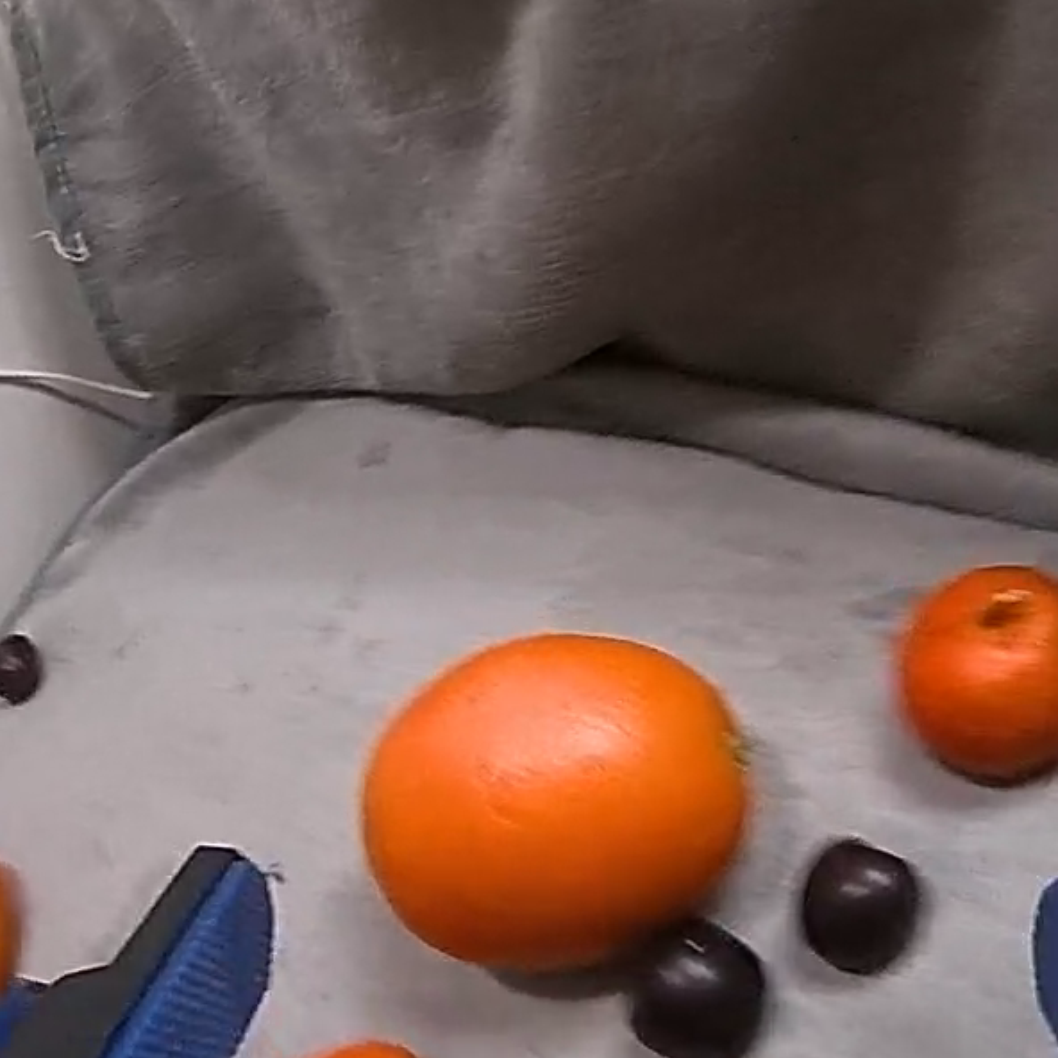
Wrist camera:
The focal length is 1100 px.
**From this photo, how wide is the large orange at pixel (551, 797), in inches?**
2.8 in

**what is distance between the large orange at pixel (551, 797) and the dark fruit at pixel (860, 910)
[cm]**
5.8 cm

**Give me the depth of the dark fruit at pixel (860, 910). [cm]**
18.7 cm

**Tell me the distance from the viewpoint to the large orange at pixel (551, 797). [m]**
0.185 m

